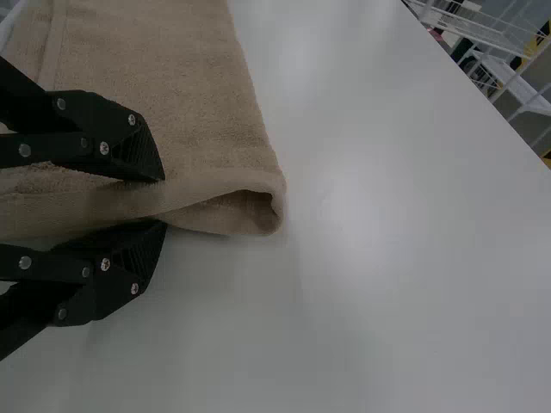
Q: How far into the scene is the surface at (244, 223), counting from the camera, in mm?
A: 218 mm
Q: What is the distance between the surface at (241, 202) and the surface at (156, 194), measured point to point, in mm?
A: 57 mm
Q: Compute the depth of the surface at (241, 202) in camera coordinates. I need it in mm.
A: 223 mm
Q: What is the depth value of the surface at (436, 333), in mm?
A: 220 mm
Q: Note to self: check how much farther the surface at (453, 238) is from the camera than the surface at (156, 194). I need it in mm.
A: 103 mm
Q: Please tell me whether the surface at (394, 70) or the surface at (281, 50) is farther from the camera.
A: the surface at (394, 70)
